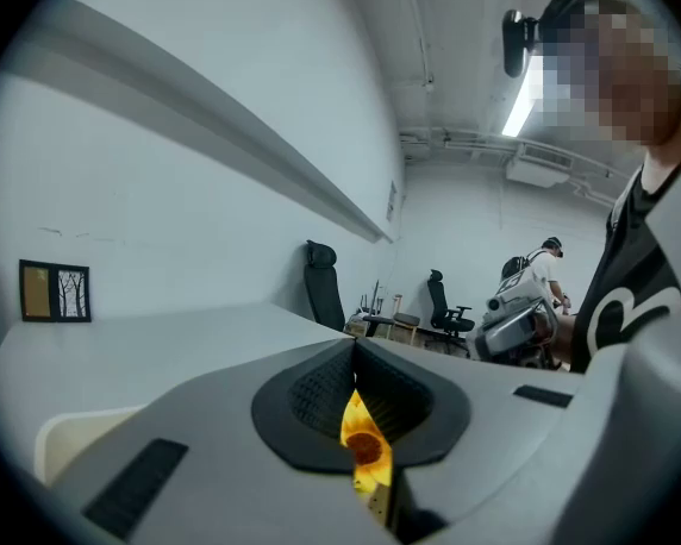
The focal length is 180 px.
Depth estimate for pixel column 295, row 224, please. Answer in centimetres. 100.7 centimetres
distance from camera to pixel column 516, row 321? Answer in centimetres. 14.6 centimetres
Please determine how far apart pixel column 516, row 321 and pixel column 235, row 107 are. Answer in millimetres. 846 millimetres
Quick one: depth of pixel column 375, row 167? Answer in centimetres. 153.0 centimetres
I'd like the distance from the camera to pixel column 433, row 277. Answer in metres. 2.547 metres
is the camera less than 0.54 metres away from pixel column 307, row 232 no
